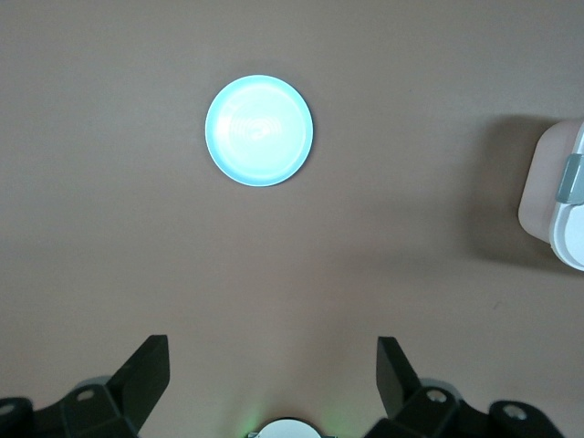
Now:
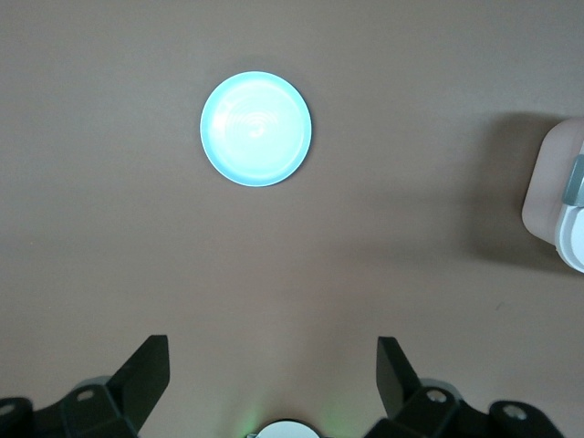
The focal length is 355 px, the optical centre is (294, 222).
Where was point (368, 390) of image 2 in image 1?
[368, 388]
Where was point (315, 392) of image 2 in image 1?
[316, 391]
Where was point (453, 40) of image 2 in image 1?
[450, 45]
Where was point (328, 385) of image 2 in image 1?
[328, 383]
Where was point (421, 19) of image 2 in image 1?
[418, 25]
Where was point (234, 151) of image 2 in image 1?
[238, 151]
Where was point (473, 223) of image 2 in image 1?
[470, 222]
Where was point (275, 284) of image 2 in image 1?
[276, 282]
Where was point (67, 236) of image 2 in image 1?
[74, 235]
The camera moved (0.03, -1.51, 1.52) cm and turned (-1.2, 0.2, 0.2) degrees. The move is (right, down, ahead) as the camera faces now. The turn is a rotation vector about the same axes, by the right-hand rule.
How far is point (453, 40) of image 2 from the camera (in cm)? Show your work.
Same point in image 1: (450, 45)
Lens distortion: small
Without the rotation = (450, 45) rotated by (1.2, -0.2, -0.2) degrees = (450, 35)
Disparity in y = 35 − 40 = -5 px, too small to triangulate
Depth ≈ 55.4 cm
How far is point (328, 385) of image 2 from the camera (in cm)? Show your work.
Same point in image 1: (328, 383)
Lens distortion: small
Without the rotation = (328, 383) rotated by (1.2, -0.2, -0.2) degrees = (327, 374)
Disparity in y = 374 − 385 = -11 px
Pixels from centre = 374 − 222 = 152 px
Depth = (focal length × move down − pixels from centre × move ahead) / disparity = (355 × (-1.51) − 152 × 1.52) / (-11) = (-536.05 − 231.04) / (-11) = -767.09 / (-11) = 69.7 cm
